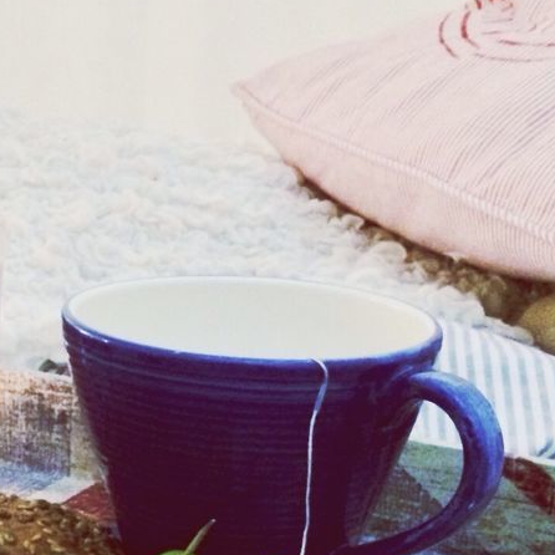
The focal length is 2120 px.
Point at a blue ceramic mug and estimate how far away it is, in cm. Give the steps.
Pixel: (254, 424)
Endpoints: (75, 376), (499, 472)
Span in the image = √((499 - 75)² + (472 - 376)²) = 435 px
Actual span ≈ 14.8 cm
Depth = focal length · actual span / span in the image = 2120 · 14.8 / 435 = 72.1 cm
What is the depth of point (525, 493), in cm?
87.1
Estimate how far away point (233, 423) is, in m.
0.70
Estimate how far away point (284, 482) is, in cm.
71.0
